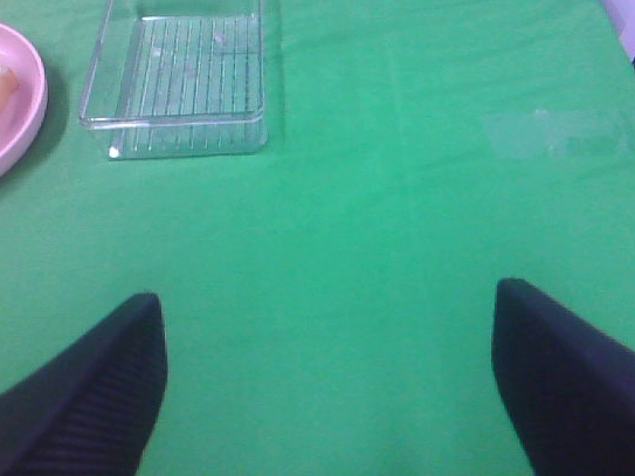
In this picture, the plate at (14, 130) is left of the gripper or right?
left
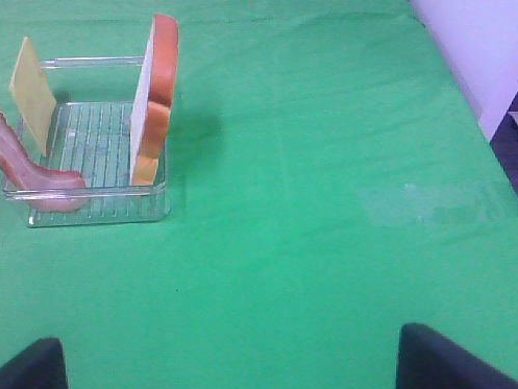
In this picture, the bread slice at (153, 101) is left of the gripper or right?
left
